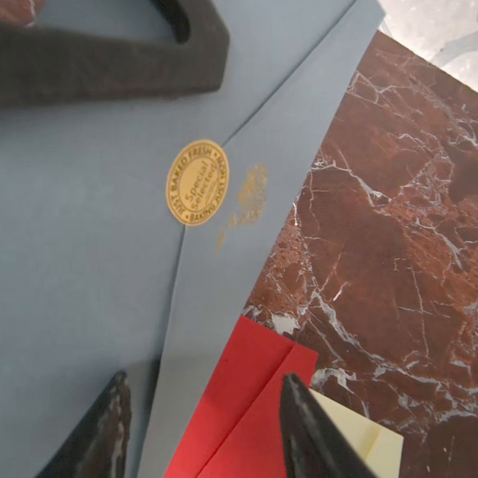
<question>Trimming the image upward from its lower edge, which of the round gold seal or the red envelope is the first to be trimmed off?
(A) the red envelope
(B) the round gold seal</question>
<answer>A</answer>
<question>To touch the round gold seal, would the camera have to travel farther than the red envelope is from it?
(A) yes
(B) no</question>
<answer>B</answer>
